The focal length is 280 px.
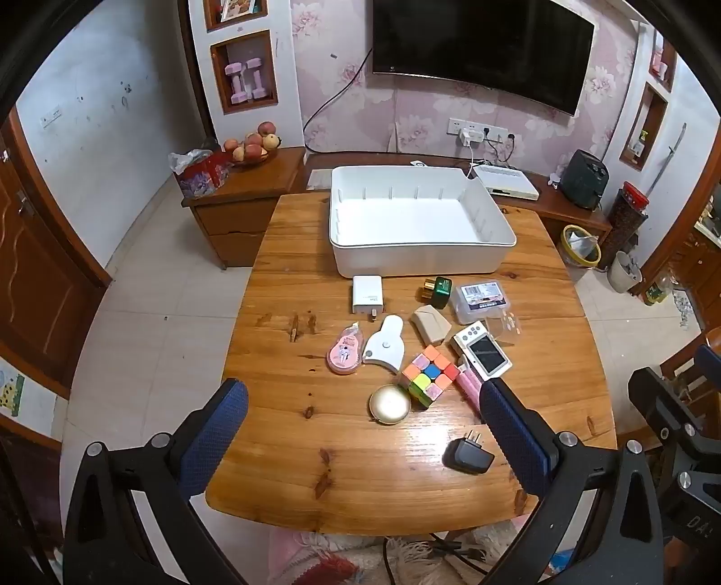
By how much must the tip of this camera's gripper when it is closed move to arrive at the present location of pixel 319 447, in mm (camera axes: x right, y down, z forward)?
(-52, 151, 182)

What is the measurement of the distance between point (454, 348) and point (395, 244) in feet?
0.569

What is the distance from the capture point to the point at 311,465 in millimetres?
299

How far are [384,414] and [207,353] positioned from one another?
1.039 metres

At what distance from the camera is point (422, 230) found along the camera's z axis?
53.0cm

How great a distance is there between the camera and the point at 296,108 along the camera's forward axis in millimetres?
1003

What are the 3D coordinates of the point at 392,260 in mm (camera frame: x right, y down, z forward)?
(48, -62, 421)

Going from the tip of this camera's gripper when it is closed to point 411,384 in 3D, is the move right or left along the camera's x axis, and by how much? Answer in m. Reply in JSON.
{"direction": "right", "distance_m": 0.061}

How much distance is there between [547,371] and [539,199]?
1.153 metres

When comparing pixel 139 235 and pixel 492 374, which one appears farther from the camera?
pixel 139 235

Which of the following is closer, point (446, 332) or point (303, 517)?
point (303, 517)

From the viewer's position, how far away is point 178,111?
5.455ft

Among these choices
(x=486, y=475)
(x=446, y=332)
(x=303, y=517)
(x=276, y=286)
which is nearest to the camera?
(x=303, y=517)

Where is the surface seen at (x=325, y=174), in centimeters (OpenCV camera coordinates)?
(-16.6, -58.0, 117.4)

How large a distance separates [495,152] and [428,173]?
41.38 inches

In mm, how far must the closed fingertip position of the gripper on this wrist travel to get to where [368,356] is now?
241

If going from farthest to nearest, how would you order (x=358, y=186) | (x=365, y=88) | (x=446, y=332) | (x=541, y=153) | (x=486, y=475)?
(x=541, y=153)
(x=365, y=88)
(x=358, y=186)
(x=446, y=332)
(x=486, y=475)

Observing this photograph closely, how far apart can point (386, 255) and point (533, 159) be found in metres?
1.443

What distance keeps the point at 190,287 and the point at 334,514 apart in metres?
1.388

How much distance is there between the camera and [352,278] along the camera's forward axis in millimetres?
462

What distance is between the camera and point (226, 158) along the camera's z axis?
3.079 ft

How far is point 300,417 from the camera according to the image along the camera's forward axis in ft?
1.098

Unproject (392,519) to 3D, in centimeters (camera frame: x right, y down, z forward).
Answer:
(3.9, 26.7, 25.8)

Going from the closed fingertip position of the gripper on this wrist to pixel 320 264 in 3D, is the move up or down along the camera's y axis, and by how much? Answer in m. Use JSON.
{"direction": "up", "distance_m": 0.099}

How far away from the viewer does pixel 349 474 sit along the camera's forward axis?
0.293m

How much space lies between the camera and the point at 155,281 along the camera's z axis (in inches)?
51.77

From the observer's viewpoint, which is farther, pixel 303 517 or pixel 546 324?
pixel 546 324
